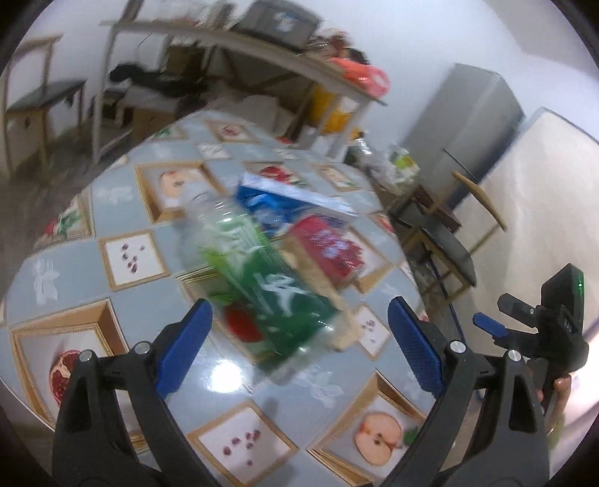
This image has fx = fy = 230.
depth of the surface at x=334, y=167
66.3 centimetres.

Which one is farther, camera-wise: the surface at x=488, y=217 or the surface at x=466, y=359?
The surface at x=488, y=217, by depth.

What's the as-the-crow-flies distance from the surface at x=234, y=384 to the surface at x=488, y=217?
It comes to 185.7 centimetres.

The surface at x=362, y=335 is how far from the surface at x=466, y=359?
They're about 22.3 centimetres apart.

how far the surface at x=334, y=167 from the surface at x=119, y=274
Roughly 61.7 centimetres in a straight line.

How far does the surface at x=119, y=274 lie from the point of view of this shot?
17.1 centimetres from the camera.

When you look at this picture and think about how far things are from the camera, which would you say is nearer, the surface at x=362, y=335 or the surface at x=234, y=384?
The surface at x=234, y=384, it seems.

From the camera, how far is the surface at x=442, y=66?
About 138.2 centimetres from the camera.

